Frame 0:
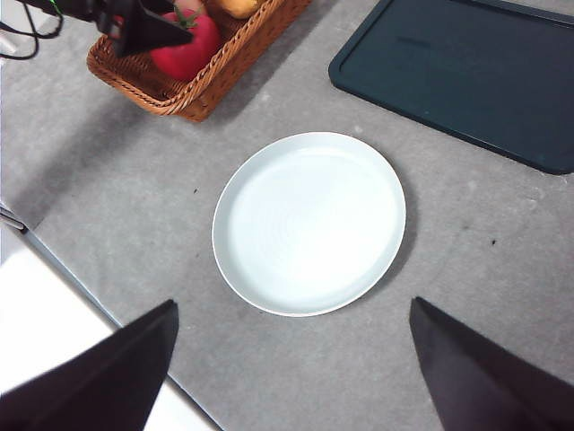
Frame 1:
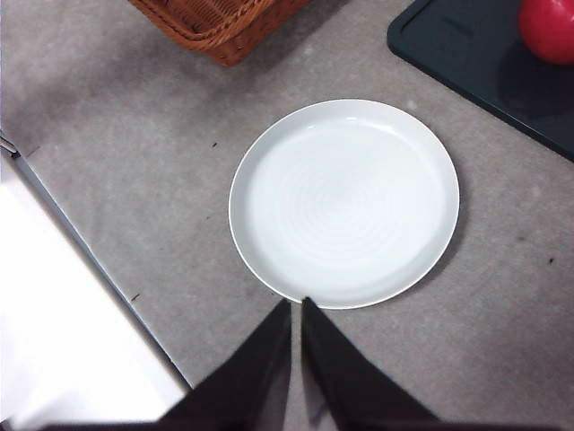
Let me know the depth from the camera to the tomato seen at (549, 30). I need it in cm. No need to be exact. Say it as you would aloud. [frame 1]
Thirty-one centimetres.
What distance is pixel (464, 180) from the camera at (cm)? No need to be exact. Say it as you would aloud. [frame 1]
Thirty-three centimetres.
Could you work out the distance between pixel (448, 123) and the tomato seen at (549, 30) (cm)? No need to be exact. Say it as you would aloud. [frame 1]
Ten centimetres.
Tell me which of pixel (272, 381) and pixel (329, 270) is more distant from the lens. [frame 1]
Pixel (329, 270).
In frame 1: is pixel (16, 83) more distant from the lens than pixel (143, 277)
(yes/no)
Yes.
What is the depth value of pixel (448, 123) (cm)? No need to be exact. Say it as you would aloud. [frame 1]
Thirty-five centimetres.
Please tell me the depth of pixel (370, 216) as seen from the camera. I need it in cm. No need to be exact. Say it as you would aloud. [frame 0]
Thirty-seven centimetres.
